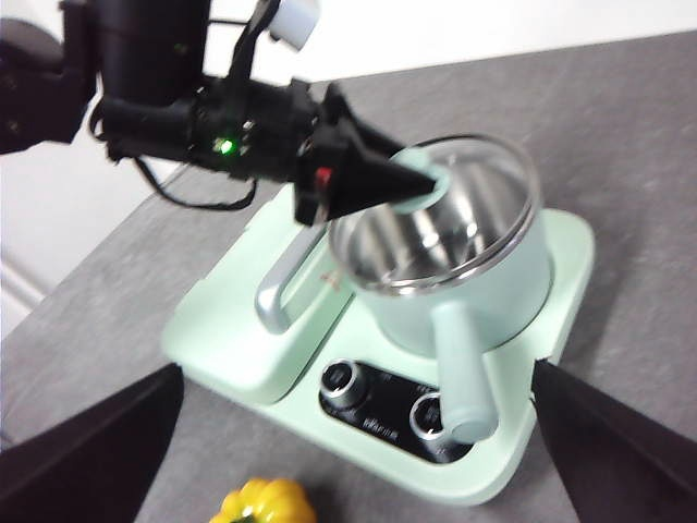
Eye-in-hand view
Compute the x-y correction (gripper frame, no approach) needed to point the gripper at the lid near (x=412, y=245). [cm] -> Right 4.3cm, down 5.8cm.
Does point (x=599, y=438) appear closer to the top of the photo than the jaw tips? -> No.
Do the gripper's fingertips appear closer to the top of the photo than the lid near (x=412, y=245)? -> No.
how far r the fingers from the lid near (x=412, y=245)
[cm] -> 27.3cm.
